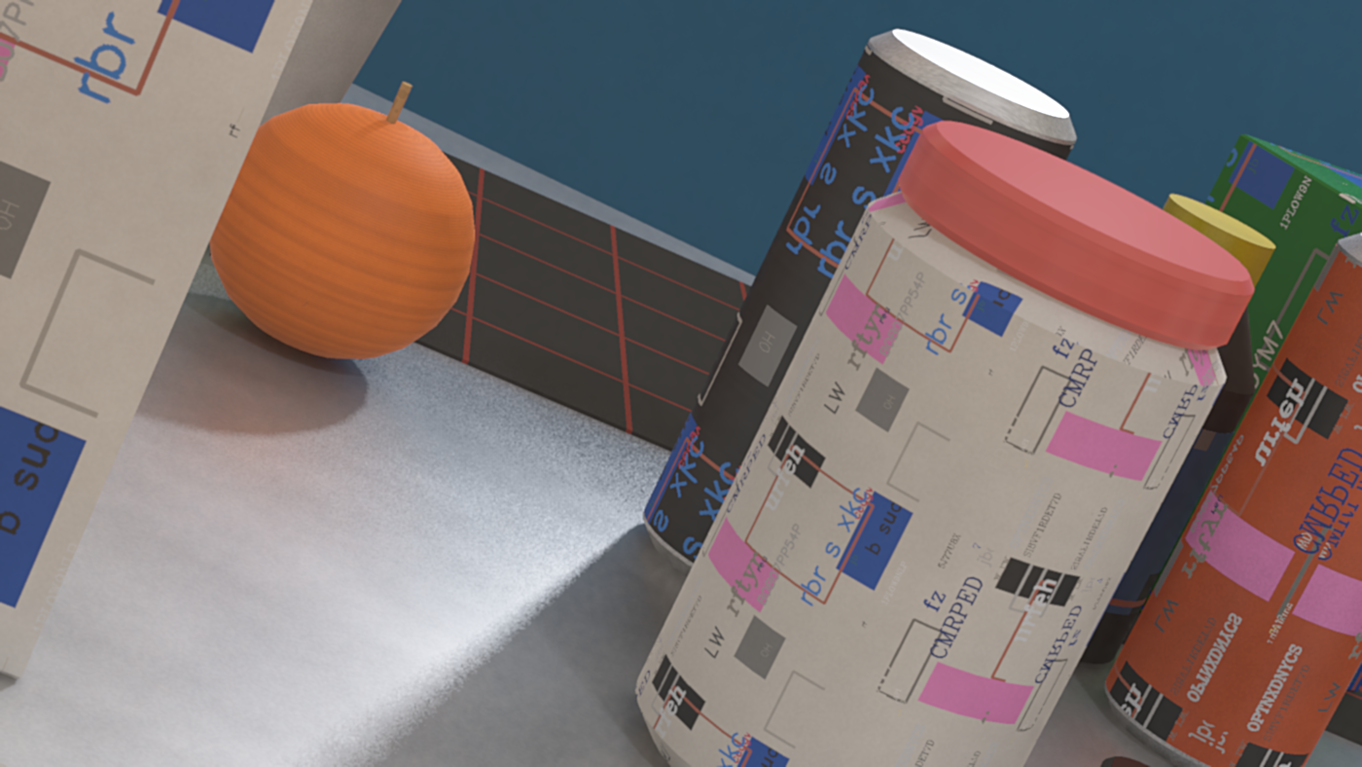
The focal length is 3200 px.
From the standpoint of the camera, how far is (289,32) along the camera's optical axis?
1.678ft

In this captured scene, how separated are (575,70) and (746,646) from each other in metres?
0.848

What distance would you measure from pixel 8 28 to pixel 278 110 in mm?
423

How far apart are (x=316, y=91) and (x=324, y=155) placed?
0.183 m

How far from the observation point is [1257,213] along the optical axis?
0.889 metres

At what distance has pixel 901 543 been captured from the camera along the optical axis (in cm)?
60.3

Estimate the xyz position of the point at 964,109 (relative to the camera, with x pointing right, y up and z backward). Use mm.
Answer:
(63, 61, -714)

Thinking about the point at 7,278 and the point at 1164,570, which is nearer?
the point at 7,278

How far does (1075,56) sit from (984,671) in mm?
837

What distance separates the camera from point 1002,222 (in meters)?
0.594

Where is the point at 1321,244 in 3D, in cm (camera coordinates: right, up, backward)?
(17.4, 3.8, -87.1)

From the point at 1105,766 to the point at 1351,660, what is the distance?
8.3 cm

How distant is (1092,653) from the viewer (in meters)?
0.828

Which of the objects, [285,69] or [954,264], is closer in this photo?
[954,264]

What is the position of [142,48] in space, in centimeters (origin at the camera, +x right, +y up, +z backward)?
(-8.6, 5.3, -51.1)

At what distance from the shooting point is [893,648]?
607 mm

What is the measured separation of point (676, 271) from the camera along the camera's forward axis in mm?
1035

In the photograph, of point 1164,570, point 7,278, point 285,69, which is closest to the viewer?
point 7,278

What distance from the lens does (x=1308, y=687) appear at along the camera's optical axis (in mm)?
776

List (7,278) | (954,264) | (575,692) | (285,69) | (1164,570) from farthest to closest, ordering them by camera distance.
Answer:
(285,69) > (1164,570) > (575,692) > (954,264) > (7,278)

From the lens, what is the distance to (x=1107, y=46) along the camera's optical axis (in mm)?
1414

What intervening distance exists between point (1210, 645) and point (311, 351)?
0.229 m
